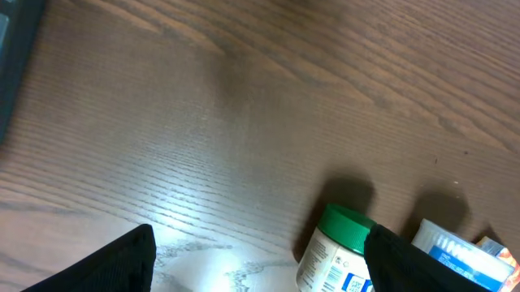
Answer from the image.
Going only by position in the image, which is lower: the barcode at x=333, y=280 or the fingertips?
the barcode at x=333, y=280
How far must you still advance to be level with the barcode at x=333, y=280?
approximately 80 millimetres
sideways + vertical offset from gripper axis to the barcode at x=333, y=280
right: 62 millimetres and down: 129 millimetres
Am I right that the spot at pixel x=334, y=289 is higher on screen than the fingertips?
no
